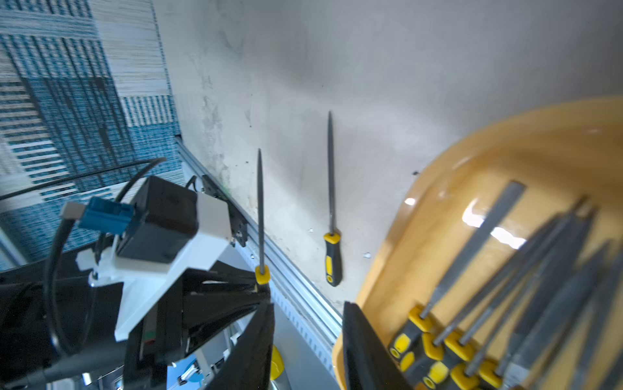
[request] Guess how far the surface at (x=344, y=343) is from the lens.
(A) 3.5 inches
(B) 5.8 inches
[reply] A
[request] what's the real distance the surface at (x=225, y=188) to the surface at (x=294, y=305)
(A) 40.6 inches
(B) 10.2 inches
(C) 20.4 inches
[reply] B
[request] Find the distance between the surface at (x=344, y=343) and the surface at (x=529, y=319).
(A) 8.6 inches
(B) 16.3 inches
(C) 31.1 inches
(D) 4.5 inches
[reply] D
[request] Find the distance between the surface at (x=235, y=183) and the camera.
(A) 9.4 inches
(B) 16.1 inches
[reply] B
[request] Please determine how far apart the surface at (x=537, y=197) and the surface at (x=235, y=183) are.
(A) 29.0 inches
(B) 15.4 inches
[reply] B
